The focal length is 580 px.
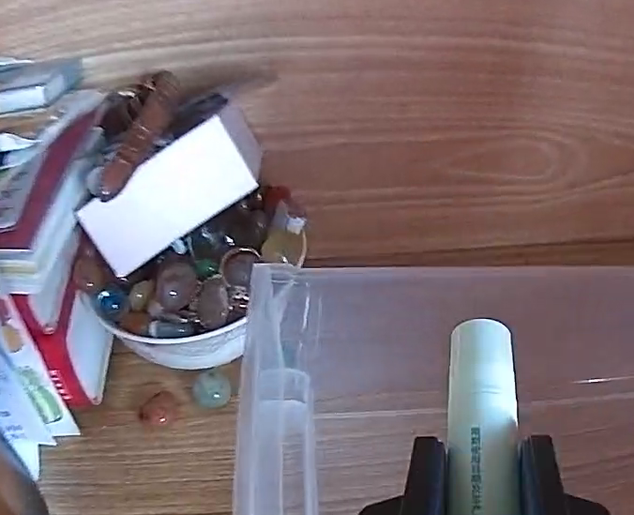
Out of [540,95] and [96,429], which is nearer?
[96,429]

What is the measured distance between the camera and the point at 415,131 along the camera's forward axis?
29.8 cm

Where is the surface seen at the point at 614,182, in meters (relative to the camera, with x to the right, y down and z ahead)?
(0.182, -0.050, 0.323)

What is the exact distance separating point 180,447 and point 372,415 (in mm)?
91

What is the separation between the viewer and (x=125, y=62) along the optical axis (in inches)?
10.45

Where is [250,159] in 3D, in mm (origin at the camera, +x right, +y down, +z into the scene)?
(-29, -42, 245)

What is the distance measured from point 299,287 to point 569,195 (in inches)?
7.84

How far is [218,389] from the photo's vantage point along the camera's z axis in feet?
0.864

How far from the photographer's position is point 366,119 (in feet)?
0.963

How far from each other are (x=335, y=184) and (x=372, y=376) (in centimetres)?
11.2

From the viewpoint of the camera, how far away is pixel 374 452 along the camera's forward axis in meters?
0.240

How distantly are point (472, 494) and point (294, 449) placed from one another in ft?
0.449

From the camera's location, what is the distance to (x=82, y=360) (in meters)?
0.244

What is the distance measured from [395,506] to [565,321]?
0.166 m

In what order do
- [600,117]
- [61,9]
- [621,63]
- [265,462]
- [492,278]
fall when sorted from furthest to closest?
[600,117]
[621,63]
[61,9]
[492,278]
[265,462]

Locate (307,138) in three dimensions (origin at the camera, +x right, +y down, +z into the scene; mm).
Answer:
(-7, -62, 298)

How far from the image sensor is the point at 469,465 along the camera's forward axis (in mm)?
109

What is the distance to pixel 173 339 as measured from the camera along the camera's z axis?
0.234 meters

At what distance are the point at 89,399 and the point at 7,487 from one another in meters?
0.066

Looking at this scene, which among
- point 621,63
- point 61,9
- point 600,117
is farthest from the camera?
point 600,117

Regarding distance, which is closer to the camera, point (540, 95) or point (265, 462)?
point (265, 462)

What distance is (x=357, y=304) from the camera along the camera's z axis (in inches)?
8.90

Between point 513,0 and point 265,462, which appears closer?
point 265,462
